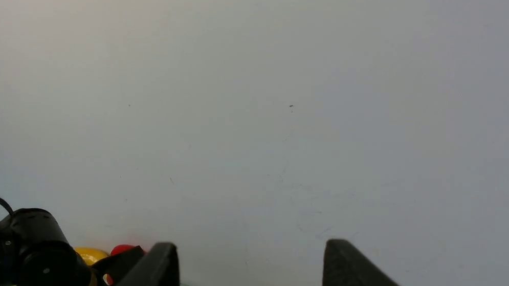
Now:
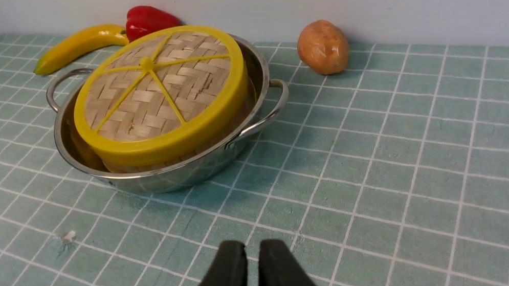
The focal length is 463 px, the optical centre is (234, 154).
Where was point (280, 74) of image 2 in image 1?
out of view
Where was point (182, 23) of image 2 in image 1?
hidden
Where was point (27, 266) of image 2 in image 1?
out of view
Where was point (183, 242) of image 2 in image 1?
out of view
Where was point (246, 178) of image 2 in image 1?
out of view
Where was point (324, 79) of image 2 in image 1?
out of view
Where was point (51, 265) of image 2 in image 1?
out of view
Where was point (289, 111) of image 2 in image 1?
out of view
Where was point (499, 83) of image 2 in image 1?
out of view
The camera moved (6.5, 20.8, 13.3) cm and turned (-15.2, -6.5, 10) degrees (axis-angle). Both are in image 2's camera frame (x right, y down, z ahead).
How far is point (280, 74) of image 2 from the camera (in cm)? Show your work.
In image 1: out of view, so can't triangulate
Estimated depth ≈ 68.0 cm
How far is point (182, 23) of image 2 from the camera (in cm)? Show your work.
In image 1: hidden, so can't triangulate
Estimated depth ≈ 79.4 cm
